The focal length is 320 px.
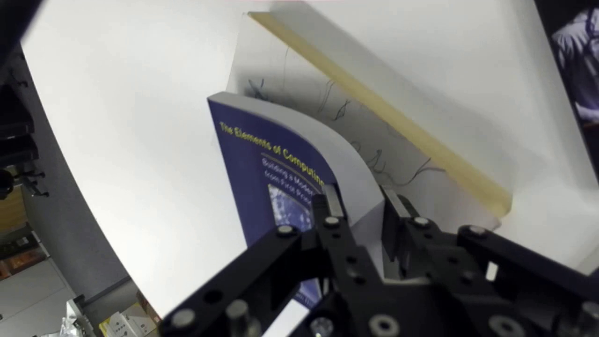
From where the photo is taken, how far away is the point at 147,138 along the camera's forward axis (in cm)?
47.1

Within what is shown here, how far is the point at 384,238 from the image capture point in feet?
0.50

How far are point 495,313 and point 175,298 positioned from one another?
0.67m

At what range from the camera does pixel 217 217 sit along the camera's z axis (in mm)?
433

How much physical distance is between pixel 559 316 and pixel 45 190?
5.12 metres

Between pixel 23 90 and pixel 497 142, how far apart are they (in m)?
4.11

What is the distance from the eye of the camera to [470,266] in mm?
93

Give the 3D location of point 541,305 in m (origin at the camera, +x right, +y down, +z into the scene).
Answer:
(0.074, 0.041, 0.096)

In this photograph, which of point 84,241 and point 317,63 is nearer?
point 317,63

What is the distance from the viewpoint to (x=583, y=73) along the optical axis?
16.2cm

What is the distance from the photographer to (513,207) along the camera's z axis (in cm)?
21.0

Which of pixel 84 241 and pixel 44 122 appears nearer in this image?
pixel 44 122

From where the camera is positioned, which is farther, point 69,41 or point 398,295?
point 69,41

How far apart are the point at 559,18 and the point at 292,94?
17.0 cm

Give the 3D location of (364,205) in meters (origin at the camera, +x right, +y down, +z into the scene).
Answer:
(0.033, 0.018, 0.152)

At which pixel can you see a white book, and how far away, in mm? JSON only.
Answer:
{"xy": [374, 140], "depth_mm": 230}

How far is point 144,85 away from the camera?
1.394ft

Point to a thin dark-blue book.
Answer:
[252,154]

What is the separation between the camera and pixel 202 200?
1.445 ft
